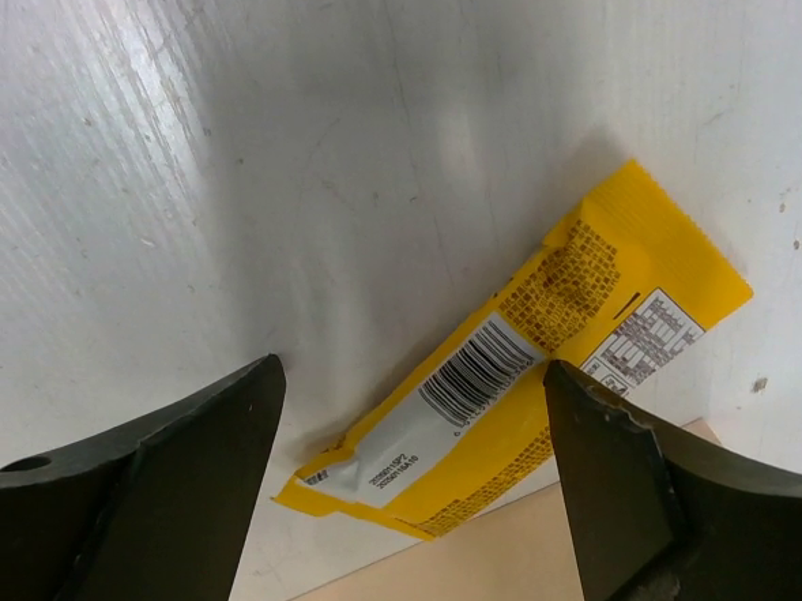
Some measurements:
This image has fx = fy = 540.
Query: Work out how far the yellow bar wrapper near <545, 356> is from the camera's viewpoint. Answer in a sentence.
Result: Looking through the camera, the yellow bar wrapper near <545, 356> is about 14.8 cm away.
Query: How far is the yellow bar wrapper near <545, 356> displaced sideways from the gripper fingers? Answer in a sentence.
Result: The side offset from the fingertips to the yellow bar wrapper near <545, 356> works out to 3.7 cm to the right.
